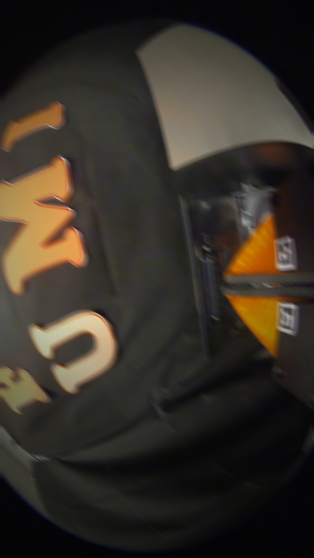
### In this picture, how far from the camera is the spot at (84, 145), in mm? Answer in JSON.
{"estimate_mm": 440}

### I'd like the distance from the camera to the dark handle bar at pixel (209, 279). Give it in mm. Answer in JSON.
{"estimate_mm": 347}

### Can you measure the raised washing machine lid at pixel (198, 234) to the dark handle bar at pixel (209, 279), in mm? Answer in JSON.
{"estimate_mm": 91}

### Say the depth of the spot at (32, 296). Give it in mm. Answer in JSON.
{"estimate_mm": 425}

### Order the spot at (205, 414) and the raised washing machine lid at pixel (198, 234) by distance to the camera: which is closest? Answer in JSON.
{"estimate": "raised washing machine lid at pixel (198, 234)"}

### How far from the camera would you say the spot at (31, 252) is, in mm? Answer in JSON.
{"estimate_mm": 403}

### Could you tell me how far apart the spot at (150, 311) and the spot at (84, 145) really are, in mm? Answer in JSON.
{"estimate_mm": 699}

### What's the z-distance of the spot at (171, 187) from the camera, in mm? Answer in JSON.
{"estimate_mm": 684}

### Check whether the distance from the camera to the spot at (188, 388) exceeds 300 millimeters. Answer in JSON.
{"estimate": true}

